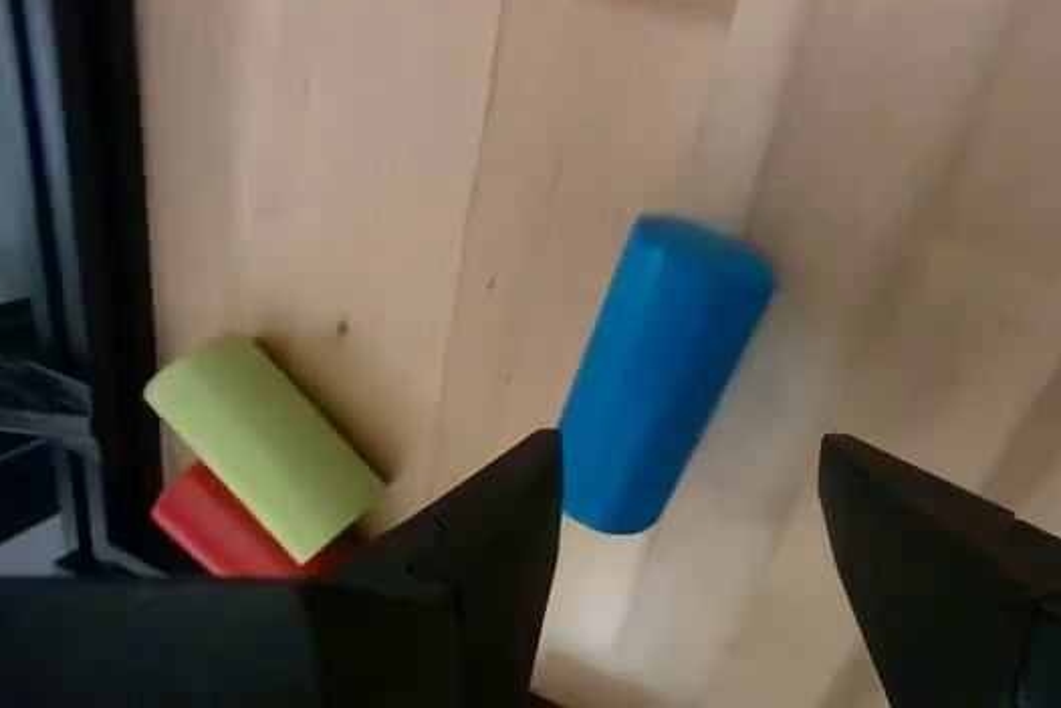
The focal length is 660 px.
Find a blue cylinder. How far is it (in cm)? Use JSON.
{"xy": [660, 376], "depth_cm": 12.4}
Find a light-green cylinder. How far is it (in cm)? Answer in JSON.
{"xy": [269, 446], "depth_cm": 17.2}
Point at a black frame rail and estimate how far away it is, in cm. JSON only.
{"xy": [87, 285], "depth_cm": 17.7}
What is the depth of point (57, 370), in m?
0.189
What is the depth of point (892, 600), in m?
0.082
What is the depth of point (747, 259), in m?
0.126
